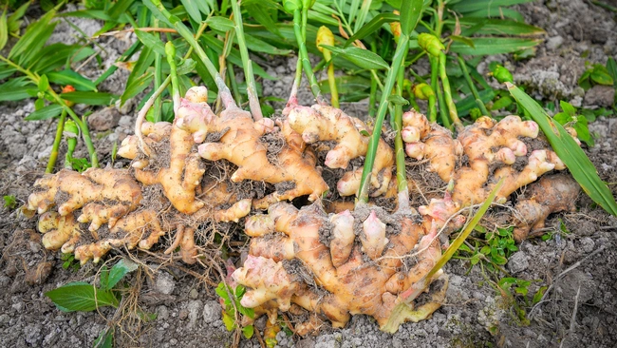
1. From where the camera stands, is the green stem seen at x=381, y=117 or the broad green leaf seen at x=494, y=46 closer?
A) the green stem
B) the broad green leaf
A
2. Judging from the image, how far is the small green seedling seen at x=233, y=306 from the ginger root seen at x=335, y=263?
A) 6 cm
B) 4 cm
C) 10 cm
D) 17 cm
C
